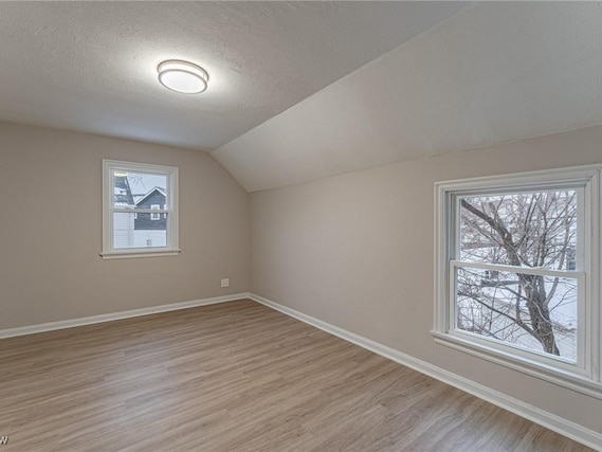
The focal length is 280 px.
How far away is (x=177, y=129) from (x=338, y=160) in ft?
6.45

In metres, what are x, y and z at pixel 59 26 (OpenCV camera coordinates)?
(-1.40, -1.16, 1.58)

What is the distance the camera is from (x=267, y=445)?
166 centimetres

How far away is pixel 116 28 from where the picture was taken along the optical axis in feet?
5.23

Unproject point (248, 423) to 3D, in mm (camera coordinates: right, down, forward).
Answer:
(-349, 1287, 1833)

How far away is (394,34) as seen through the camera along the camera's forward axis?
1.69m

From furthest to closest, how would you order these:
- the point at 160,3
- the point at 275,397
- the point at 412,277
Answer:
the point at 412,277 > the point at 275,397 > the point at 160,3

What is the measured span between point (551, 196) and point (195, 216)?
411cm

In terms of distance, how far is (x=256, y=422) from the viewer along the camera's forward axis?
6.05 feet

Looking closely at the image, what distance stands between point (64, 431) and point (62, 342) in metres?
1.68

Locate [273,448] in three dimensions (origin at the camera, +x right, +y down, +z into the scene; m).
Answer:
(-0.16, 1.28, 1.64)

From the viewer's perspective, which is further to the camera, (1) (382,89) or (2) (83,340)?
(2) (83,340)

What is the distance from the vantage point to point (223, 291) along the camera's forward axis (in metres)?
4.67

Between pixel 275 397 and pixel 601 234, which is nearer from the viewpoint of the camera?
pixel 601 234

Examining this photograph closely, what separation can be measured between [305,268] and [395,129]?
2106 millimetres

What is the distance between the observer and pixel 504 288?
7.38 feet

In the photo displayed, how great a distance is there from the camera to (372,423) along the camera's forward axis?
1.87m

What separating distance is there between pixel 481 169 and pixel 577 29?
94 cm

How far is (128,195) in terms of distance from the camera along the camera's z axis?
12.7ft

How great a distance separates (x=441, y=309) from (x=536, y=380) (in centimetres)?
70

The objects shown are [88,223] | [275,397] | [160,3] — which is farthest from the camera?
[88,223]

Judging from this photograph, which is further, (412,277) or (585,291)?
(412,277)

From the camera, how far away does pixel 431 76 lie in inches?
75.7
